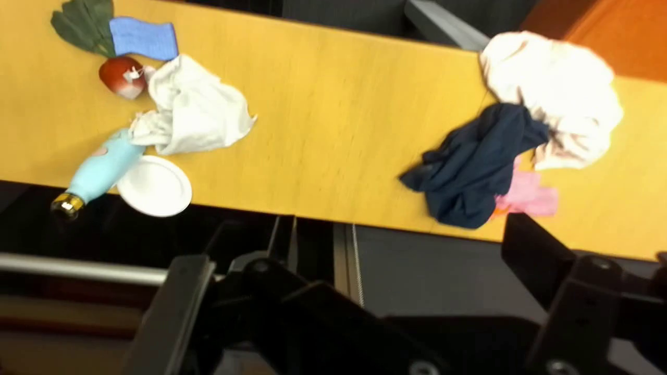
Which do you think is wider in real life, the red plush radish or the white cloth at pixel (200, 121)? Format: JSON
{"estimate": "white cloth"}
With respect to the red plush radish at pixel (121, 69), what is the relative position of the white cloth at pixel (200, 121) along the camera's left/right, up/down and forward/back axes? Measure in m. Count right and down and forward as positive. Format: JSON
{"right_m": 0.128, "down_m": 0.087, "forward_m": 0.045}
